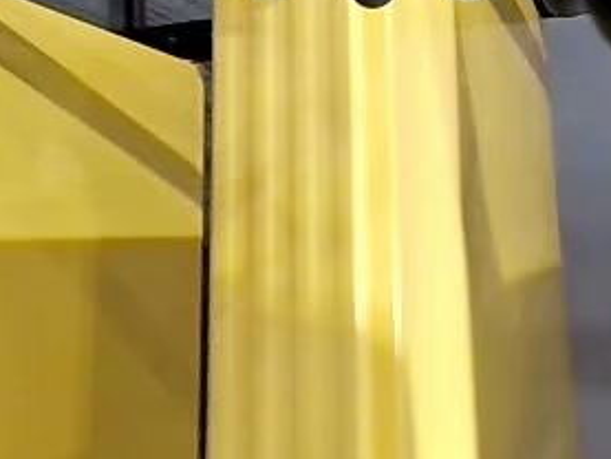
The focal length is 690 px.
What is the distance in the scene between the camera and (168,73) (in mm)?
656

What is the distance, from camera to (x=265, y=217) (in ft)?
0.71

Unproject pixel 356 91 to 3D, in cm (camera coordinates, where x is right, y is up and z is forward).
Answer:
(1.5, 4.2, 20.6)

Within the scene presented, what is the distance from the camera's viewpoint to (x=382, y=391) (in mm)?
204

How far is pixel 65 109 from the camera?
566 mm

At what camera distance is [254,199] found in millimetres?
217

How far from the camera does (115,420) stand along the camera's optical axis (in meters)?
0.60

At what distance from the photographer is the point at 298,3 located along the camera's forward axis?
212 millimetres

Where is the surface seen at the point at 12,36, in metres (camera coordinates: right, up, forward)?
(-0.216, 0.146, 0.535)

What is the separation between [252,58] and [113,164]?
0.41 meters

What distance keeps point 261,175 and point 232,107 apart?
0.082ft

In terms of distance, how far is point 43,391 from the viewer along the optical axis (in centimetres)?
55.1

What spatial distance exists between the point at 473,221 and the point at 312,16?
0.440ft

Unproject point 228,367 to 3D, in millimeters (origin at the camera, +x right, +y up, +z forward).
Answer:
(-23, -42, 221)

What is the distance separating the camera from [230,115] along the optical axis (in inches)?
8.74

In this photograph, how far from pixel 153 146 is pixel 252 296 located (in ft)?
1.46

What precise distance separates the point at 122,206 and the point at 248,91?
41.0 centimetres
